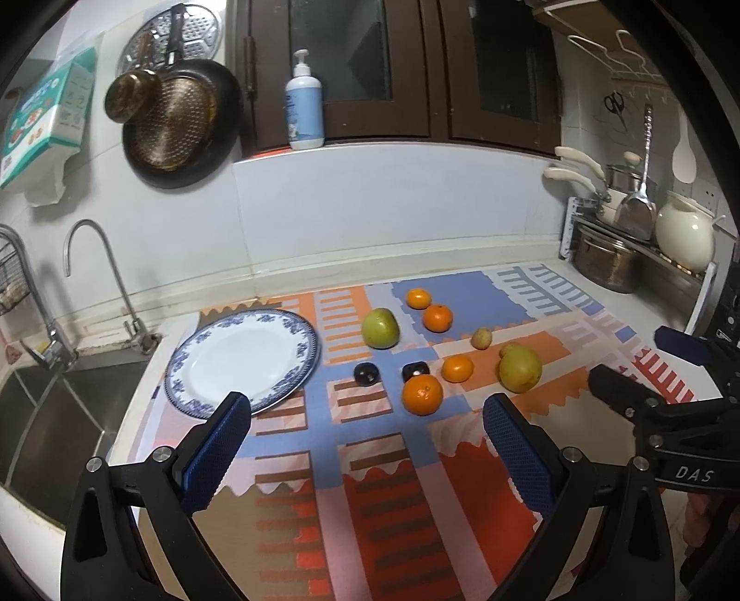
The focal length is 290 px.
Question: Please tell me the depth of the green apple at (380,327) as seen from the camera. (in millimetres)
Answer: Maybe 335 millimetres.

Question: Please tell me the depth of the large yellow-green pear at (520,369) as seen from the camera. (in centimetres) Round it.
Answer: 26 centimetres.

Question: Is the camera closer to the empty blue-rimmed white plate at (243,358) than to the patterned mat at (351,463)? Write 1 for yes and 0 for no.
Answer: 0

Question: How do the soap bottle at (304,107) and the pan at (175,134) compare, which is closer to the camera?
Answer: Should be the pan.

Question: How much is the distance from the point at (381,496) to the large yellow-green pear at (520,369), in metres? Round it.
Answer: Roughly 0.18 metres.

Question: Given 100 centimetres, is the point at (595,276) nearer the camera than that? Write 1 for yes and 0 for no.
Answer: 1

